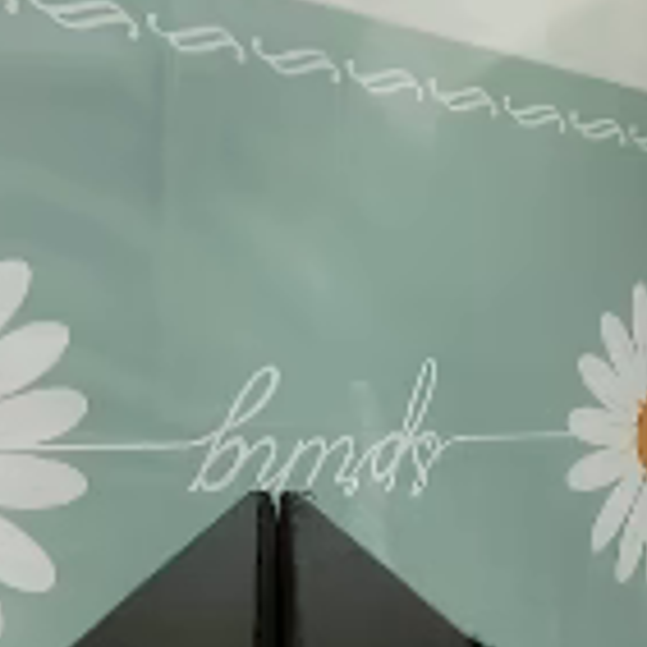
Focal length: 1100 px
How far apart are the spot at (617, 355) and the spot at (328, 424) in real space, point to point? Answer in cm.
approx. 14.5 centimetres
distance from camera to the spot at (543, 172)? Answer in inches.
approx. 16.2 inches
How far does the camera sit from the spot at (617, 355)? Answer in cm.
approx. 43.5 centimetres
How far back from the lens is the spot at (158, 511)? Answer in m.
approx. 0.310 metres
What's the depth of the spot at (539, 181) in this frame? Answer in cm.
approx. 40.9 centimetres
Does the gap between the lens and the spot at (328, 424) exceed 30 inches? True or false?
false
